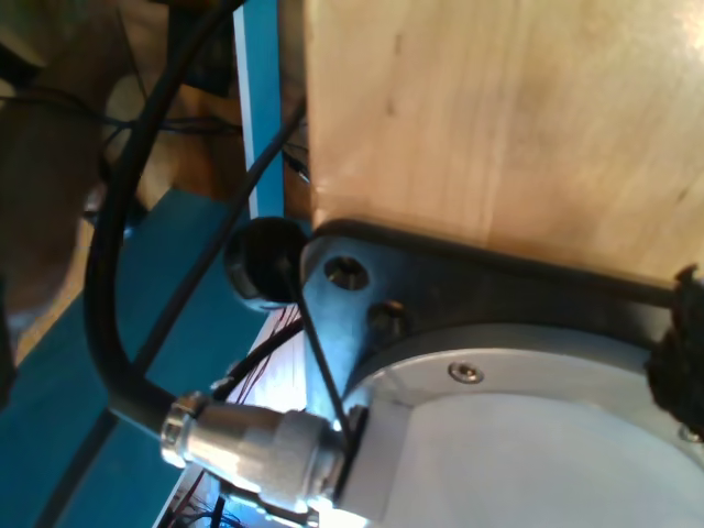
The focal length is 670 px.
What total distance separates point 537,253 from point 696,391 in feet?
0.138

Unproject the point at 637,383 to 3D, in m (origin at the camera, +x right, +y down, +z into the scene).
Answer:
(0.063, 0.025, 0.148)

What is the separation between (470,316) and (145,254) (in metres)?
1.253

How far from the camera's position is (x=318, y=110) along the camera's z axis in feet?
0.469

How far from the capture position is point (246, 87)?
0.955 meters

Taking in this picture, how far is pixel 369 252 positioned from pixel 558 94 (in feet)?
0.184

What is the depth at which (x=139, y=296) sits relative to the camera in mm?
1268

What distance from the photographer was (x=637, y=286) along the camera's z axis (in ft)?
0.483

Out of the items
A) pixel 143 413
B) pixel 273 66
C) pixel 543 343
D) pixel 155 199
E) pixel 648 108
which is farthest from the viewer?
pixel 155 199

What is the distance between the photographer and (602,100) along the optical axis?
0.404 ft

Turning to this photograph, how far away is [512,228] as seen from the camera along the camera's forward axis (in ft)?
0.487

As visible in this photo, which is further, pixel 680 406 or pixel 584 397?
pixel 584 397

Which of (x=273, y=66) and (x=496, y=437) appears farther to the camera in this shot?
(x=273, y=66)

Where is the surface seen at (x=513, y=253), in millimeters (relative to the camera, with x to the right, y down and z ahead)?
(37, -3, 153)

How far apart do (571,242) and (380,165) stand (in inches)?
1.77

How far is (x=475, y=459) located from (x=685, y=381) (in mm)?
46

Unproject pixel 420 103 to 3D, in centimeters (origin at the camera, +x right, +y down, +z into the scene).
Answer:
(1.4, -3.3, 13.5)

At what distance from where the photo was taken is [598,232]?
0.467 feet

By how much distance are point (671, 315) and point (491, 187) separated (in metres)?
0.046

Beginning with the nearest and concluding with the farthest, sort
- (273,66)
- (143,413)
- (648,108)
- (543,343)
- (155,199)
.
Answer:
(648,108) < (543,343) < (143,413) < (273,66) < (155,199)

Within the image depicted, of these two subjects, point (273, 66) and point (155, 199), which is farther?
point (155, 199)

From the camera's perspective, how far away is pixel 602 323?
15.2 cm

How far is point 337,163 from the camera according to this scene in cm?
15.1
